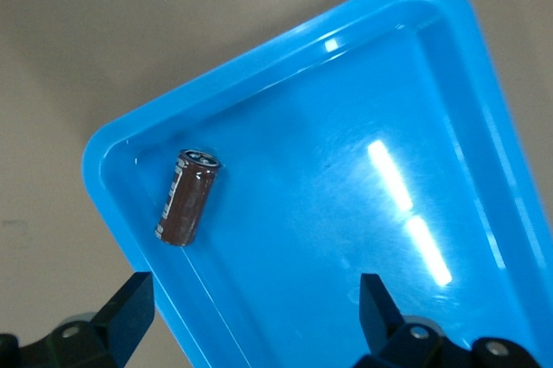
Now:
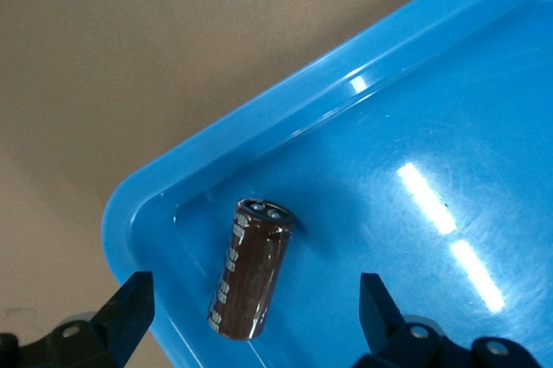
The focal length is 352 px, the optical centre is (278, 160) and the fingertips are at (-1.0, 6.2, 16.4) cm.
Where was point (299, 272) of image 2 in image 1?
[222, 203]
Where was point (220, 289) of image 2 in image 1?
[163, 209]
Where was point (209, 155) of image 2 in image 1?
[163, 114]
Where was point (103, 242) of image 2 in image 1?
[82, 172]
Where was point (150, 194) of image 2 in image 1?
[118, 139]
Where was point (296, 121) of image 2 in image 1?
[233, 93]
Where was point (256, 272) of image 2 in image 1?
[188, 199]
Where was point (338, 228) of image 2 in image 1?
[253, 175]
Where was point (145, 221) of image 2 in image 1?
[113, 158]
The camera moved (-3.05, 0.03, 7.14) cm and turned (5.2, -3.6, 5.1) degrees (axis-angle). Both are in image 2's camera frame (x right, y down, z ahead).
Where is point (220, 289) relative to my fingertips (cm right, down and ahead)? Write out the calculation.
In image 1: (163, 209)
Lens distortion: small
Corrected for the turn = (163, 209) rotated by (-5.2, 3.6, -5.1) degrees = (191, 250)
Shift in y = 250 − 289 = -39 px
Pixels from centre = 250 − 160 = 90 px
Depth = (focal length × move down − pixels from centre × move ahead) ÷ shift = (352 × 0.03 − 90 × 7.14) ÷ (-39) = (10.56 − 642.6) ÷ (-39) = -632.04 ÷ (-39) = 16.2 cm
Right of the camera = (x − centre x) × depth ÷ focal length = (220 − 278) × 16.2 ÷ 352 = -2.7 cm
Down from the camera = (y − centre y) × depth ÷ focal length = (289 − 160) × 16.2 ÷ 352 = 5.9 cm
From the fingertips = (right, down, depth) − fingertips = (-2.7, 5.9, 16.2) − (-1.0, 6.2, 16.4) = (-1.7, -0.3, -0.2) cm
Between the fingers? yes
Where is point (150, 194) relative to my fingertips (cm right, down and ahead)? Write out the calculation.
In image 1: (118, 139)
Lens distortion: small
Corrected for the turn = (118, 139) rotated by (-5.2, 3.6, -5.1) degrees = (144, 184)
Shift in y = 184 − 194 = -10 px
Pixels from centre = 184 − 160 = 24 px
Depth = (focal length × move down − pixels from centre × move ahead) ÷ shift = (352 × 0.03 − 24 × 7.14) ÷ (-10) = (10.56 − 171.36) ÷ (-10) = -160.8 ÷ (-10) = 16.1 cm
Right of the camera = (x − centre x) × depth ÷ focal length = (150 − 278) × 16.1 ÷ 352 = -5.9 cm
Down from the camera = (y − centre y) × depth ÷ focal length = (194 − 160) × 16.1 ÷ 352 = 1.6 cm
From the fingertips = (right, down, depth) − fingertips = (-5.9, 1.6, 16.1) − (-1.0, 6.2, 16.4) = (-4.9, -4.6, -0.3) cm
Between the fingers? no
